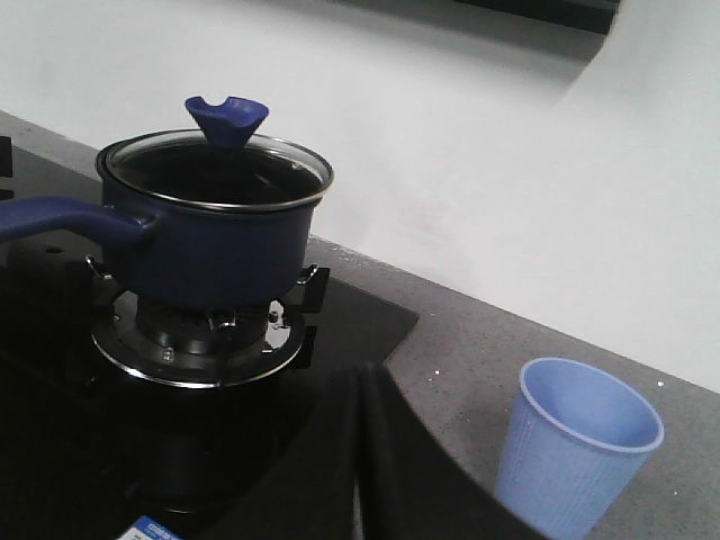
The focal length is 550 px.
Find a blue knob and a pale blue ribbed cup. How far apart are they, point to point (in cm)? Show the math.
Blue knob: at (227, 118), depth ≈ 40.4 cm
Pale blue ribbed cup: at (574, 456), depth ≈ 29.8 cm
Difference in the image plane ≈ 29.7 cm
Depth difference = 40.4 − 29.8 = 10.6 cm
Distance = √(difference in the image plane² + depth difference²) = √(29.7² + 10.6²) = 31.5 cm
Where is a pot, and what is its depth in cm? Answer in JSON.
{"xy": [215, 236], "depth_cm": 36.9}
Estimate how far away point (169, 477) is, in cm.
34.2
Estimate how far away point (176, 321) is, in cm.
42.1
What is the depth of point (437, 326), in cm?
57.1
